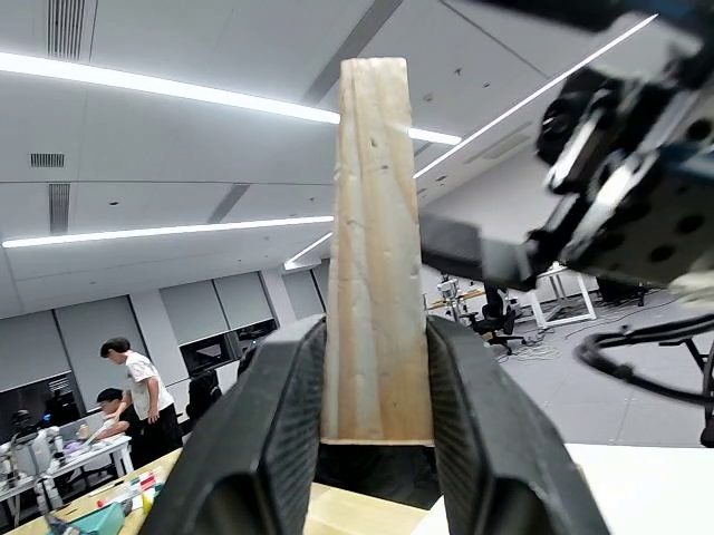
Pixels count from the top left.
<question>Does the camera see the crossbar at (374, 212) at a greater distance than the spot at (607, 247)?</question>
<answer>No</answer>
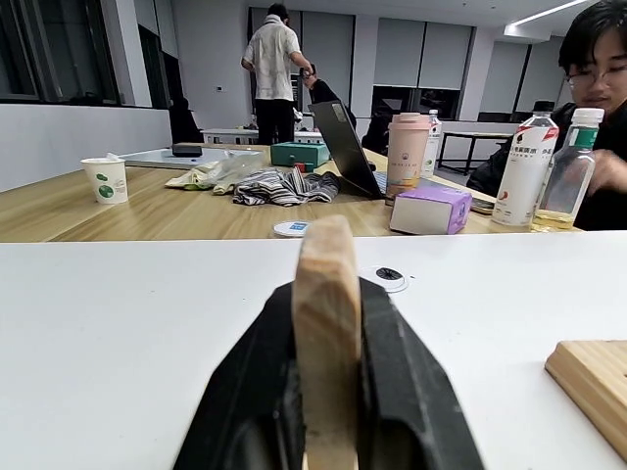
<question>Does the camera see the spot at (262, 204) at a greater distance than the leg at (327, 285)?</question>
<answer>Yes</answer>
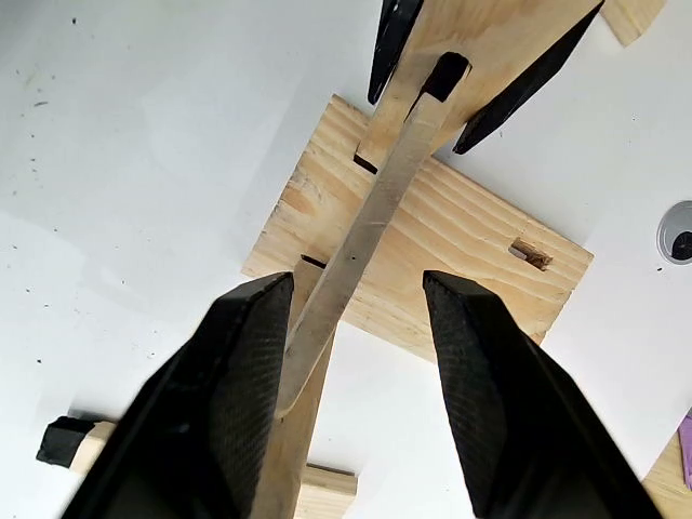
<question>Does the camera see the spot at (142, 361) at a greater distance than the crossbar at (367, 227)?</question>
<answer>Yes</answer>
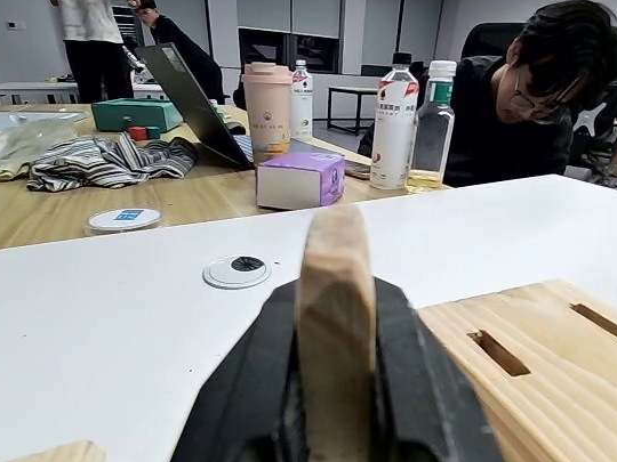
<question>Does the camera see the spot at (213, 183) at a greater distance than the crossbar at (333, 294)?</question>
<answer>Yes</answer>
